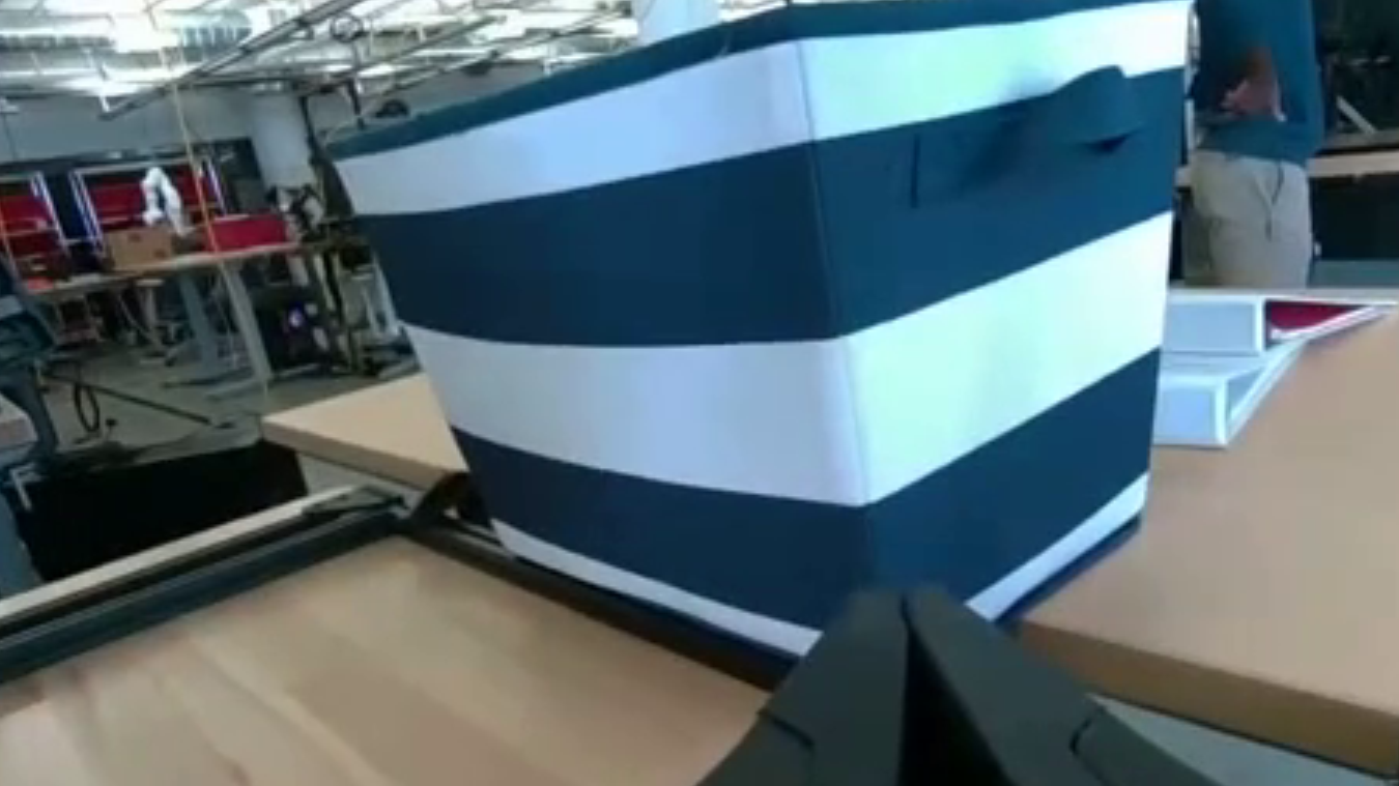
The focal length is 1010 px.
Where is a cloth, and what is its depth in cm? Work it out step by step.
Position in the image: (1251, 191)
Opposite edges: (1198, 219), (1310, 219)
Apparent size = 1310 − 1198 = 112 px
Actual size ≈ 25.7 cm
Distance from the camera = focal length × actual size ÷ apparent size = 1010 × 25.7 ÷ 112 = 231.8 cm
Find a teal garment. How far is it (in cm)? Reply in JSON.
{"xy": [1251, 4], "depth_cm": 226.3}
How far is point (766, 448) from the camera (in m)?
0.398
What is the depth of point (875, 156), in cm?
35.0
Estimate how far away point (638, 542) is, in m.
0.502
